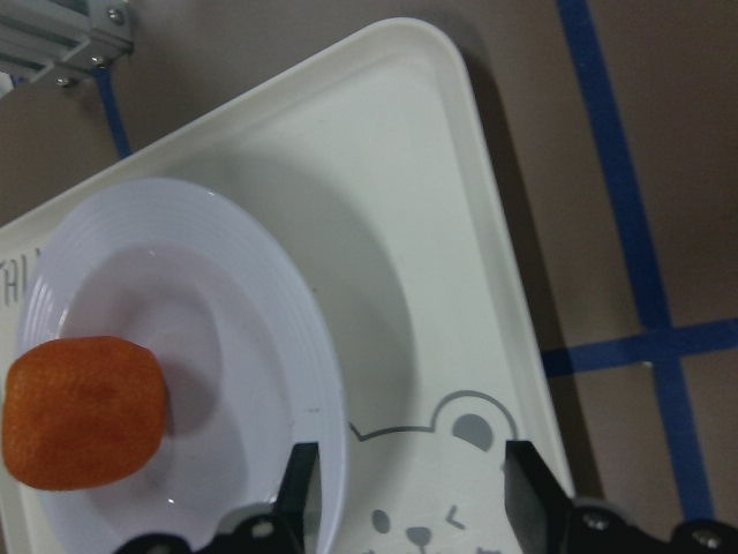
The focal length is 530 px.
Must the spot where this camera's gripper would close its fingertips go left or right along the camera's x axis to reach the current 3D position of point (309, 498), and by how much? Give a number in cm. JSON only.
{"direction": "left", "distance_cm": 2.5}

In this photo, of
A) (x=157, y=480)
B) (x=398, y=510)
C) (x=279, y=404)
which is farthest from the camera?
(x=157, y=480)

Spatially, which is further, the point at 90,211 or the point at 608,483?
the point at 90,211

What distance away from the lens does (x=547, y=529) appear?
0.109m

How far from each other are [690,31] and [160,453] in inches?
12.19

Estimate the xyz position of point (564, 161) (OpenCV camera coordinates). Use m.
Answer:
(0.068, -0.040, 0.191)

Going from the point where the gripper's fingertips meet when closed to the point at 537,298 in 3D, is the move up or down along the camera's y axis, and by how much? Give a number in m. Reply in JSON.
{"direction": "up", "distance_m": 0.051}

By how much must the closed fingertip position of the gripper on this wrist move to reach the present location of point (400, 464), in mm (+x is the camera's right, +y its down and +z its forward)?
(0, 21, 67)

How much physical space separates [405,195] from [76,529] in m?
0.271

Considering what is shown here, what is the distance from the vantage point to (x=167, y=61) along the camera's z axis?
0.281 meters

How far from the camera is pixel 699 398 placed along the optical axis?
0.175 metres

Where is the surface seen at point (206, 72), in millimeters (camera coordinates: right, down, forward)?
(-85, -102, 269)

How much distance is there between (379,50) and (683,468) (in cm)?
19.2

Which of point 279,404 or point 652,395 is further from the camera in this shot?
point 279,404

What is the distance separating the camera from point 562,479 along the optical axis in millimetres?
192

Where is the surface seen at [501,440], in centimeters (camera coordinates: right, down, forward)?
(4.8, 6.4, 20.5)

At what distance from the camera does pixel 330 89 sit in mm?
233

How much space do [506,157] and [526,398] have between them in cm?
9.1

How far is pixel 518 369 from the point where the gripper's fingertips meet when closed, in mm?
64

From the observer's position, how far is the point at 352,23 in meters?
0.228

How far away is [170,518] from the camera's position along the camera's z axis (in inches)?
11.53

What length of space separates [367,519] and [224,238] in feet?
0.463

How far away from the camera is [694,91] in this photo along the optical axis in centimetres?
17.1

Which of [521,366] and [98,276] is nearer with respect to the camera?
[521,366]

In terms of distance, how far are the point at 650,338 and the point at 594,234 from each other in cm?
4.0

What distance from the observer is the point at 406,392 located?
8.79 inches

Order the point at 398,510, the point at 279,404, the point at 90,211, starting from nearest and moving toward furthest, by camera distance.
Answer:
the point at 398,510, the point at 279,404, the point at 90,211
